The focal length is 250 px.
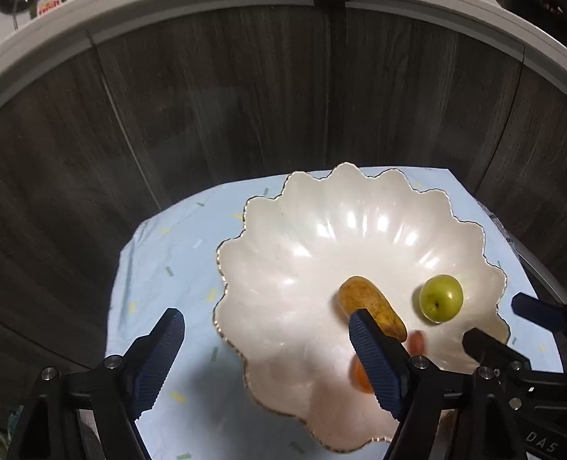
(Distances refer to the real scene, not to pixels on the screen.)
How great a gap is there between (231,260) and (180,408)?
0.150 meters

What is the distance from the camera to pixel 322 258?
27.2 cm

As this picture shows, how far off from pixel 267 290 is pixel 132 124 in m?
0.281

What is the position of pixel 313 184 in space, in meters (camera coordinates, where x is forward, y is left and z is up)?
(0.275, -0.033, 0.051)

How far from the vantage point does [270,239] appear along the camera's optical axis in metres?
0.255

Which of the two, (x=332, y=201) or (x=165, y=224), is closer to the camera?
(x=332, y=201)

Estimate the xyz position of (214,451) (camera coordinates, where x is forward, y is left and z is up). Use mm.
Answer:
(147, 56, -191)

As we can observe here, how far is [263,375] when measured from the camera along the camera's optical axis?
0.157m

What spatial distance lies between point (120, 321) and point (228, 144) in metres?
0.334

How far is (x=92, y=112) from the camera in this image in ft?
0.724

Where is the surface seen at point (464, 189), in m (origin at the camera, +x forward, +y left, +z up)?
(0.343, -0.311, 0.073)

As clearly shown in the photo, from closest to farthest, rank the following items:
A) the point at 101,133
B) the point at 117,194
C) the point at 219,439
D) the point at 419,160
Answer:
the point at 219,439 < the point at 101,133 < the point at 117,194 < the point at 419,160

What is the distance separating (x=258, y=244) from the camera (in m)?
0.243

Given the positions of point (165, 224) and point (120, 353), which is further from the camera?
point (165, 224)

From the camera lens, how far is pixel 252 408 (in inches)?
7.00

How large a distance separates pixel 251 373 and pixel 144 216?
0.327 m

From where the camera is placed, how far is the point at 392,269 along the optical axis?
0.860 ft

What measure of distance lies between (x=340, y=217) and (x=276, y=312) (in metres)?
0.132

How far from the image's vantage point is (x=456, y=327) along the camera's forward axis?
19.9cm

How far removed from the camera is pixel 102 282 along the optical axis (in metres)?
0.359

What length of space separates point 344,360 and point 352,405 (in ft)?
0.145

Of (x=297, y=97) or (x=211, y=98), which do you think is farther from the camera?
(x=297, y=97)

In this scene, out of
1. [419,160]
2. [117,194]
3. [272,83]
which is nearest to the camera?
[117,194]
